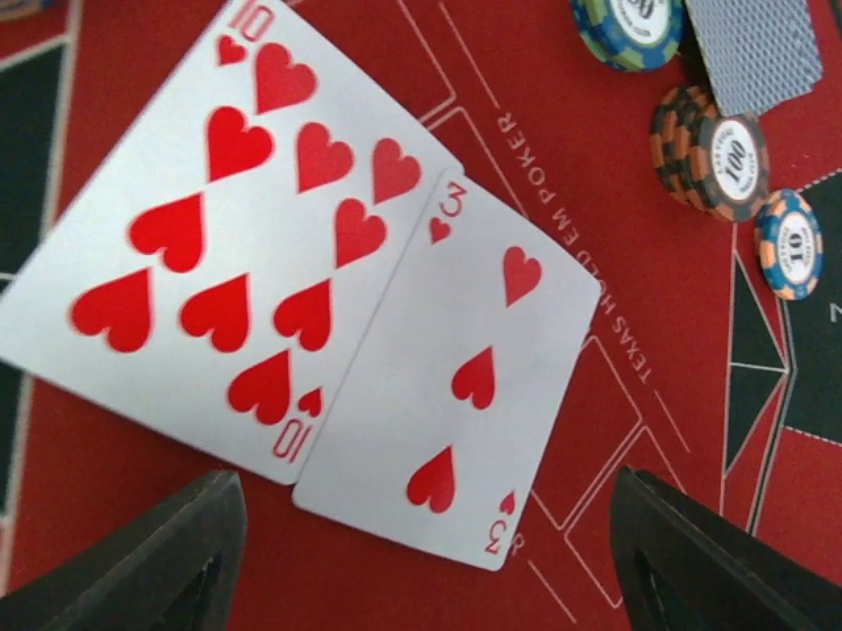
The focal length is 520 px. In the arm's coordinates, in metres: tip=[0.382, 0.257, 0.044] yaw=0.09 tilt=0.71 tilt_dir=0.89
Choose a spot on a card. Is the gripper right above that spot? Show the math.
Card: pixel (425, 456)
Where the gripper would land: (374, 473)
Error right in the picture: about 0.013 m
Error up in the picture: about 0.003 m
Picture right, in the arm's axes = (cos(yaw), sin(yaw)) = (cos(0.09), sin(0.09)) = (0.996, 0.090)
Picture up, in the arm's axes = (-sin(yaw), cos(yaw)) = (-0.090, 0.996)
Move = error right * picture right + error up * picture up = 0.013 * (0.996, 0.090) + 0.003 * (-0.090, 0.996) = (0.013, 0.004) m
Target = tip + move = (0.382, 0.257) + (0.013, 0.004) = (0.395, 0.261) m
Distance to move = sqrt(0.013^2 + 0.004^2) = 0.014 m
Lined up (within 0.02 m)? 0.014 < 0.02, so yes
